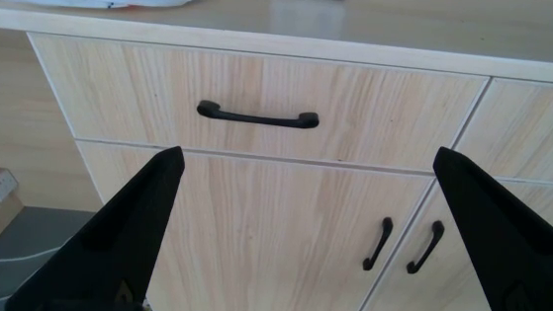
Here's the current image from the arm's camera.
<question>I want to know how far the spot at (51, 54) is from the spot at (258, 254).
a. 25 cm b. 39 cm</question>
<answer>b.</answer>
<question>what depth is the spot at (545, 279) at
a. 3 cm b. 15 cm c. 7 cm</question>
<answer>c.</answer>
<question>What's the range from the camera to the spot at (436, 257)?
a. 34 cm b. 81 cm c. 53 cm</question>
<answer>c.</answer>
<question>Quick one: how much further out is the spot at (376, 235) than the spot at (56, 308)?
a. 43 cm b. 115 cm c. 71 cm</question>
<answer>a.</answer>
